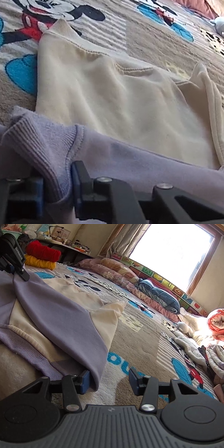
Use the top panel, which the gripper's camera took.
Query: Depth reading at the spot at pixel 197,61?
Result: 57.3 centimeters
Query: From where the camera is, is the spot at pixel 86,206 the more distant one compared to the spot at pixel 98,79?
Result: no
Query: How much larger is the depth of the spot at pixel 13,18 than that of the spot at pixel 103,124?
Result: 8.1 centimeters
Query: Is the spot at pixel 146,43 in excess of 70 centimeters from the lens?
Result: no
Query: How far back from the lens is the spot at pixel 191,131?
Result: 31.5 centimeters
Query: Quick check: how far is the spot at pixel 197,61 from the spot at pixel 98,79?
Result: 35.4 centimeters
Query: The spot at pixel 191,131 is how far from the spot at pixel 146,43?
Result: 23.5 centimeters
